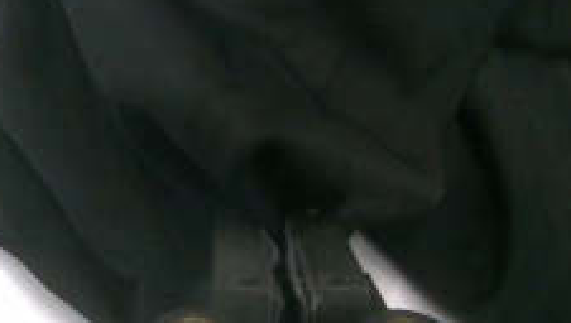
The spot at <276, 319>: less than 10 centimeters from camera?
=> Yes.
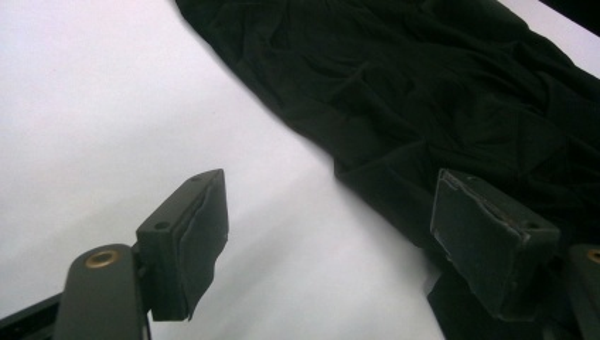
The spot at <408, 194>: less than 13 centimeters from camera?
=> No.
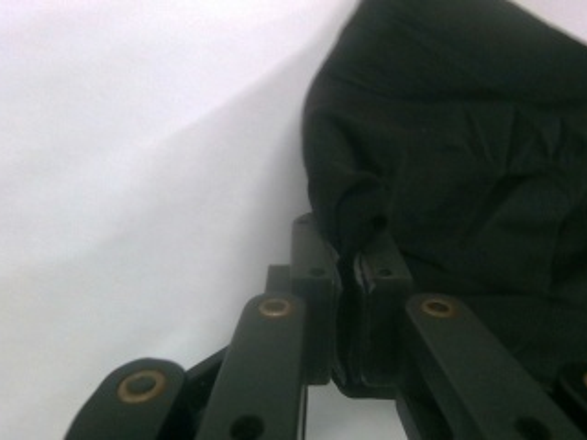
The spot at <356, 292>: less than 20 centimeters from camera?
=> Yes.
